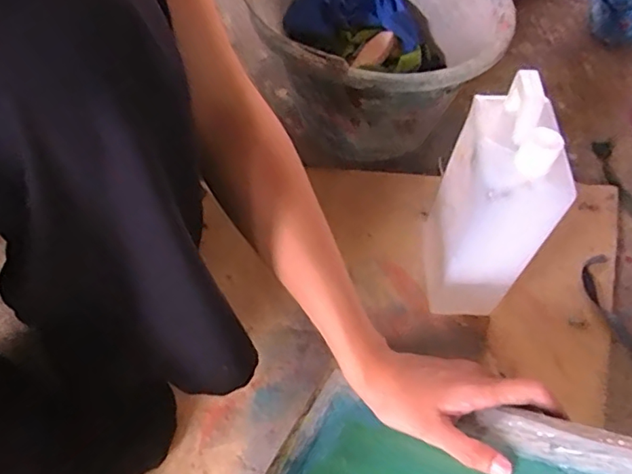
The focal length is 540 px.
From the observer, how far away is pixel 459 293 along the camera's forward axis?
1.714 ft

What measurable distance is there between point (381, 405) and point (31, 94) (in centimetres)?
27.7

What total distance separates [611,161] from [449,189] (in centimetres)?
28.3

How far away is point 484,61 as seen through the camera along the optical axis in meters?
0.487

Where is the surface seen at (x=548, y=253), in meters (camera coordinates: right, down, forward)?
(0.240, 0.018, 0.556)

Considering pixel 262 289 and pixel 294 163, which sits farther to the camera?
pixel 262 289

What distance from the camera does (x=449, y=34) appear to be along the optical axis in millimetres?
617

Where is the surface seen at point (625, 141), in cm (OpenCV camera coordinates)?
(37.2, -11.4, 65.0)

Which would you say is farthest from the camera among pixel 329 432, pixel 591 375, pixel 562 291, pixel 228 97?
pixel 562 291

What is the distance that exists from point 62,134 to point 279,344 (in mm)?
339

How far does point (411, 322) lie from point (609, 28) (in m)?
0.514

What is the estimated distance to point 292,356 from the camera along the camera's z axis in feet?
1.622

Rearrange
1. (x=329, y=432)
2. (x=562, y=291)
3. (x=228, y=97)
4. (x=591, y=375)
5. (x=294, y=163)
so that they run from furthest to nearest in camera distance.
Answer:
(x=562, y=291)
(x=591, y=375)
(x=329, y=432)
(x=294, y=163)
(x=228, y=97)

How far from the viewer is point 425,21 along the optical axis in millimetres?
635

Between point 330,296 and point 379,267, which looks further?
point 379,267

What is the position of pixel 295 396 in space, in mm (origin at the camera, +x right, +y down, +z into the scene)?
(-18, 141, 473)

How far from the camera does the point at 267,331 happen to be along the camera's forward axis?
507mm

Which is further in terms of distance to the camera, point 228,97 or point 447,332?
point 447,332

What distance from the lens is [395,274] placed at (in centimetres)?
54.4

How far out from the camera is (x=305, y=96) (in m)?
0.560

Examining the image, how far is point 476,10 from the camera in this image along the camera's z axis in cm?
57.7

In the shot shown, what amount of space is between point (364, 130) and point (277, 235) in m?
0.245

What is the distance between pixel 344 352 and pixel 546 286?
27.1 cm
